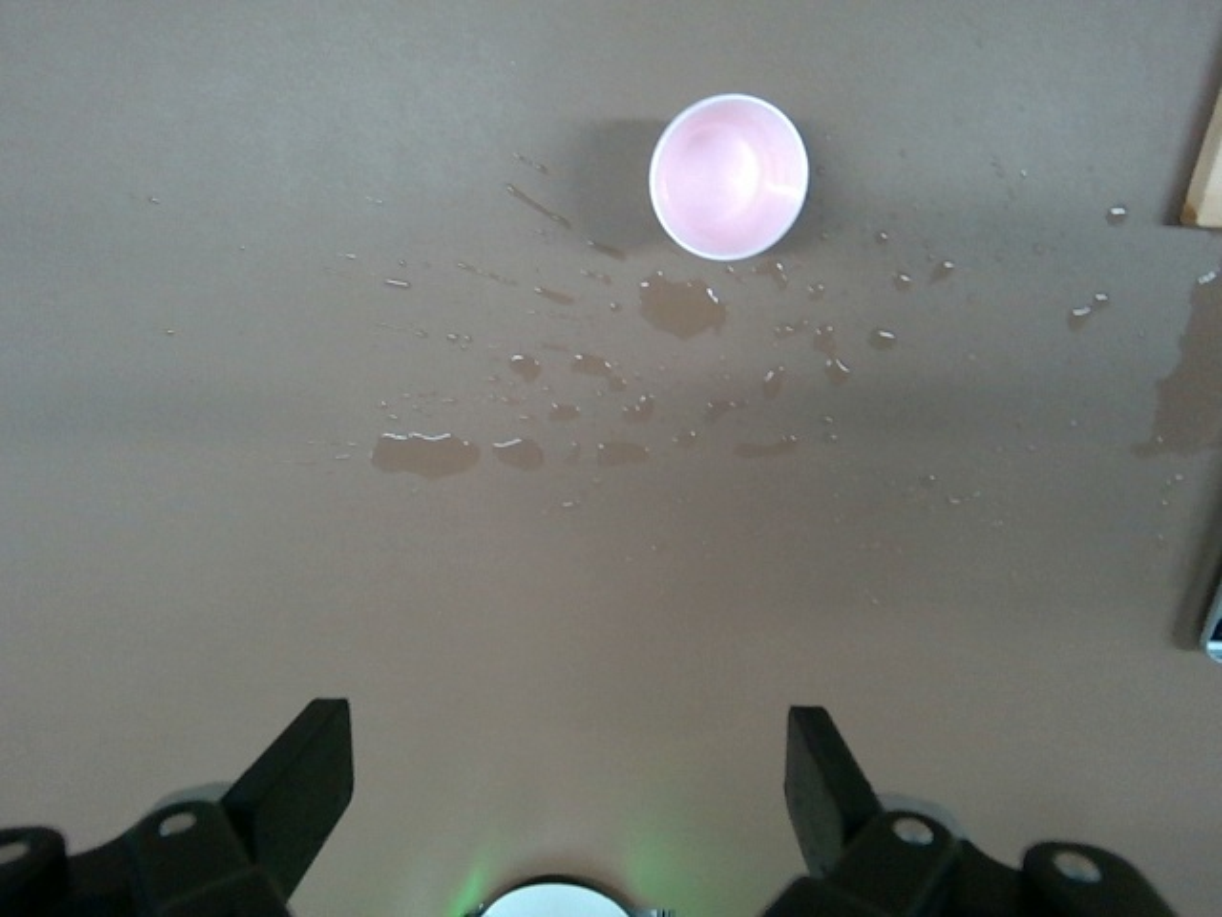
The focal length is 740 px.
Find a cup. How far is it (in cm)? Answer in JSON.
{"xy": [726, 174], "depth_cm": 43.3}
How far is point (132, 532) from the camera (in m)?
0.531
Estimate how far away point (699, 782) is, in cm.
61.9
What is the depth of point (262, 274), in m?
0.461
